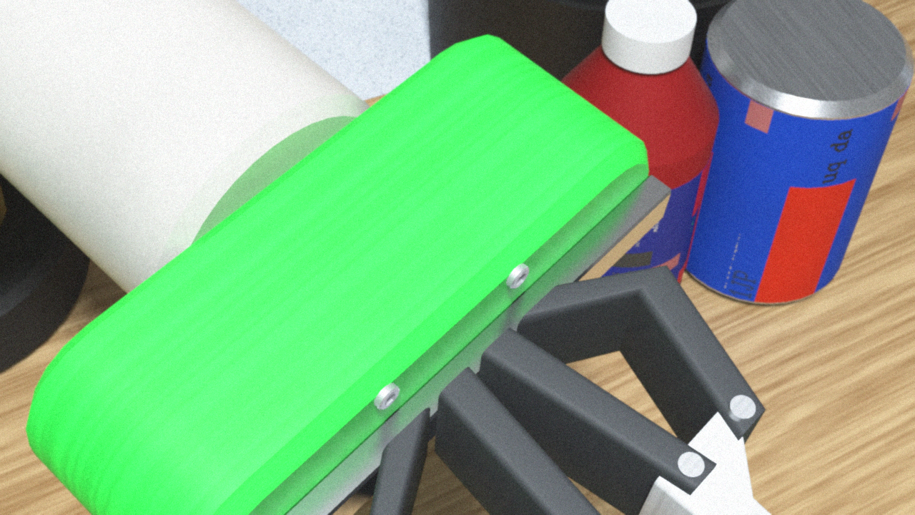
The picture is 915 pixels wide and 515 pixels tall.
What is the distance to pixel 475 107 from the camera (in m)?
0.237

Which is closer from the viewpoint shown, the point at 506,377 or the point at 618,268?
the point at 506,377

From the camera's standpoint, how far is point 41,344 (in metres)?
0.481

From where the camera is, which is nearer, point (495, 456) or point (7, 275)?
point (495, 456)

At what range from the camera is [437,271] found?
216 mm

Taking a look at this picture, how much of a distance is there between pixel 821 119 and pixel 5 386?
1.045ft

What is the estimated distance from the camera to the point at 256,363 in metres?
0.205

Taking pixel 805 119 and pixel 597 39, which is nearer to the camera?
pixel 805 119

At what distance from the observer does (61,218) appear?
0.785 ft

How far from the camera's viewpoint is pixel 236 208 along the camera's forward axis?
225 mm

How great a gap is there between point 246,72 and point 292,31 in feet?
1.291

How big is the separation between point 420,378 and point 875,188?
1.251 feet

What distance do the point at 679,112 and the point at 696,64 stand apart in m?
0.091

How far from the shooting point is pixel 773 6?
1.478 ft

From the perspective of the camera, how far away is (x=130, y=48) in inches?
8.99

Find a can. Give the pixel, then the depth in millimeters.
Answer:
(793,141), 427 millimeters

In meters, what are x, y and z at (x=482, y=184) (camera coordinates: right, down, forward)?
(0.005, -0.014, 0.227)

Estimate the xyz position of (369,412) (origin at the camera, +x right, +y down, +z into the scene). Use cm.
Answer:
(-1.5, 2.7, 20.9)
